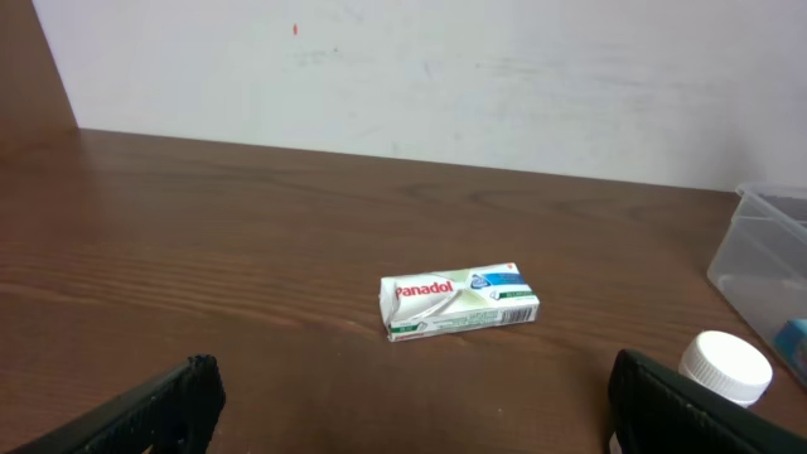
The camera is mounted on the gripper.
Closer to the TCP: the bottle cap near (724, 363) or the white Panadol box near (444, 302)? Answer: the bottle cap
